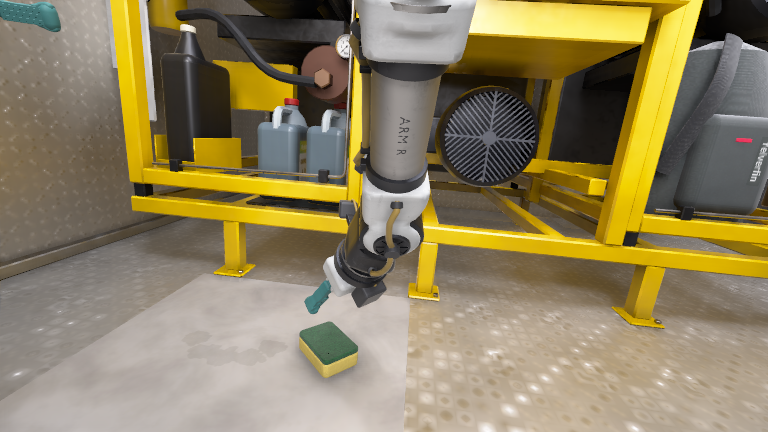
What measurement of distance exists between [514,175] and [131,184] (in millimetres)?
1158

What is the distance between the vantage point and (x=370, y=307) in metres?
0.714

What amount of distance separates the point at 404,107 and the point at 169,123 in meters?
0.841

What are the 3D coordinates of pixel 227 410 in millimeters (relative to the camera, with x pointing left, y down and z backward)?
(208, 258, -428)

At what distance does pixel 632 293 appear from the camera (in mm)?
754

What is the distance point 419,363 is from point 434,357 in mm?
34

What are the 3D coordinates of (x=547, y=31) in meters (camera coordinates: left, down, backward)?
(-0.294, -0.332, -0.580)

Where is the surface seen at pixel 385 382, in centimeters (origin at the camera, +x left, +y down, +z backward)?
(-0.2, 25.8, -50.0)

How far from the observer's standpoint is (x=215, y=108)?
0.883 m

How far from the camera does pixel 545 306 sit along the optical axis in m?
0.787

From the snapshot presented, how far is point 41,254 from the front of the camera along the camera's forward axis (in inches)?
30.64

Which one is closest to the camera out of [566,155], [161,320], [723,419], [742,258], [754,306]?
[723,419]

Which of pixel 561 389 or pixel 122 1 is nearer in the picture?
pixel 561 389

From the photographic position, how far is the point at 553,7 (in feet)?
1.871

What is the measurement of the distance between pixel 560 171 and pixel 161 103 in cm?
131.3

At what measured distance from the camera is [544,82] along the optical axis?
1.401 meters

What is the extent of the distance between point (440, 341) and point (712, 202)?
665 mm

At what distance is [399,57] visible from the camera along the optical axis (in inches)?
6.87

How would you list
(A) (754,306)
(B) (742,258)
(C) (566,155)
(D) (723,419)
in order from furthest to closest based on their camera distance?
(C) (566,155), (A) (754,306), (B) (742,258), (D) (723,419)

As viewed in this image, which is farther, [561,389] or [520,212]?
[520,212]

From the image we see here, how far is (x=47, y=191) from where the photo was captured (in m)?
0.799

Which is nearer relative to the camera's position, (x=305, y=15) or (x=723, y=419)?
(x=723, y=419)

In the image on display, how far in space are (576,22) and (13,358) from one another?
1.066 metres
